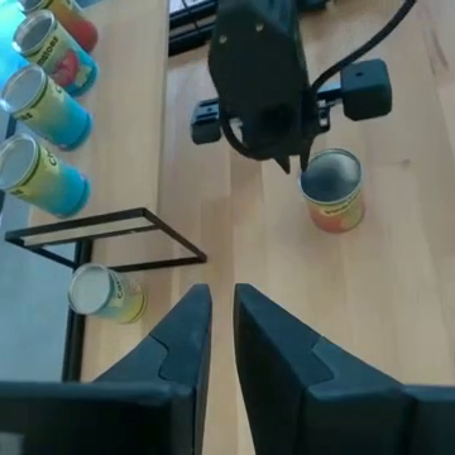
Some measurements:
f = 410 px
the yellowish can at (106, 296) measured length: 111 mm
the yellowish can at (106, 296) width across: 63 mm
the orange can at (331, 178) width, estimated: 59 mm
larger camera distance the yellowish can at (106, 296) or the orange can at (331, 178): the yellowish can
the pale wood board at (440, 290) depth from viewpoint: 450 mm
